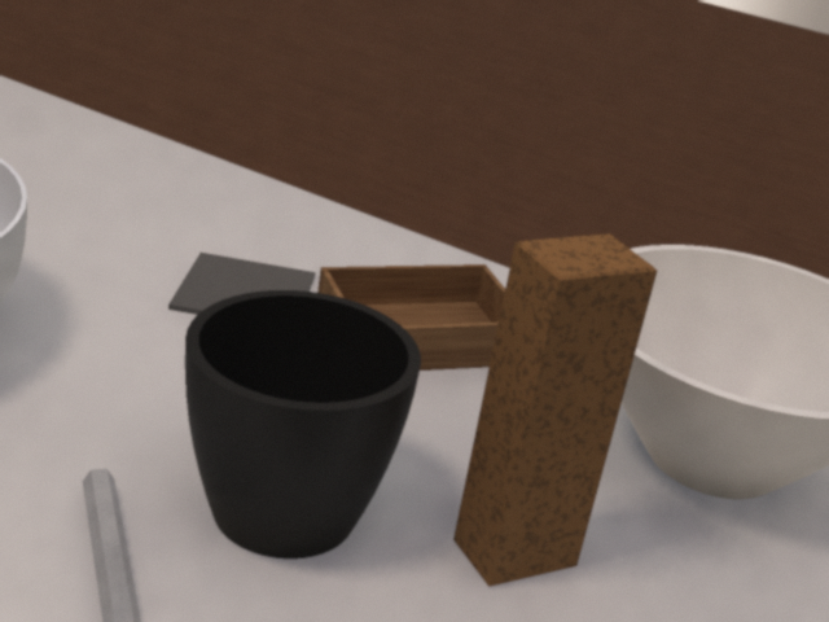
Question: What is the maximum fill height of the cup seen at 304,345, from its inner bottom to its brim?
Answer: approximately 5.6 cm

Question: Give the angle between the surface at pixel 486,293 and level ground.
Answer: approximately 90 degrees

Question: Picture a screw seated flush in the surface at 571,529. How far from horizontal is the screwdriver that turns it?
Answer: approximately 0 degrees

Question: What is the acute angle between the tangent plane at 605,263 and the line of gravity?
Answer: approximately 90 degrees

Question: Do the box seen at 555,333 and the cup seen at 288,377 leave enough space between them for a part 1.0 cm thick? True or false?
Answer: true

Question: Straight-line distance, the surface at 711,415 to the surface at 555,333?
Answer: approximately 7.7 cm

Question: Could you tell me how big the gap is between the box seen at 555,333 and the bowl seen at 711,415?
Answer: approximately 2.5 cm

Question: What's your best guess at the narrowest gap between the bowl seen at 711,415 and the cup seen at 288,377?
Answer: approximately 6.7 cm

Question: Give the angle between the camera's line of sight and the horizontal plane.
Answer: approximately 27 degrees

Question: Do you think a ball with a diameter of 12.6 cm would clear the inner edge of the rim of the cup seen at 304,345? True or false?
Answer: false

